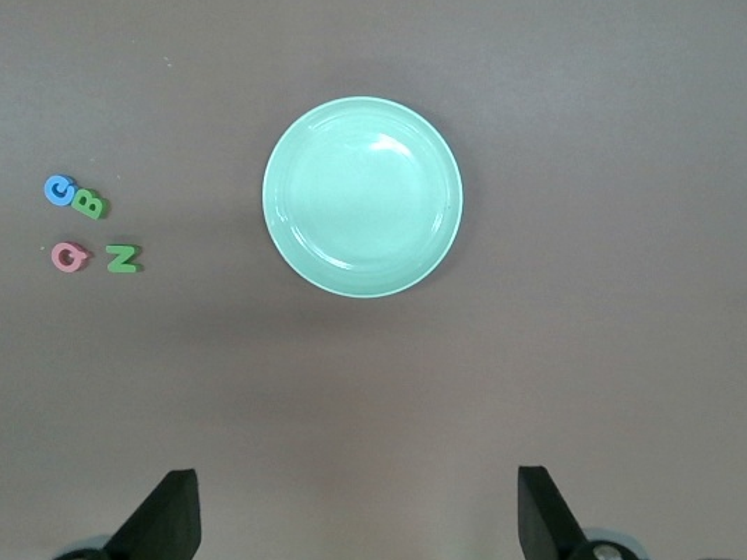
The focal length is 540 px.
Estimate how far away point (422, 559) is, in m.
0.663
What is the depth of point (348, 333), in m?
0.595
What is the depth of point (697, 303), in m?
0.569
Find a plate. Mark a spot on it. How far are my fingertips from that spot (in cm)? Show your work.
Where the fingertips would meet: at (358, 476), depth: about 16.4 cm
Plate: at (360, 179), depth: about 55.2 cm
Forward = object depth - fingertip depth = 55.2 - 16.4 = 38.8 cm
Right of the fingertips: about -2.3 cm
Down from the fingertips: about -16.2 cm
Distance = sqrt(forward^2 + right^2 + down^2) = sqrt(38.8^2 + (-2.3)^2 + (-16.2)^2) = 42.1 cm
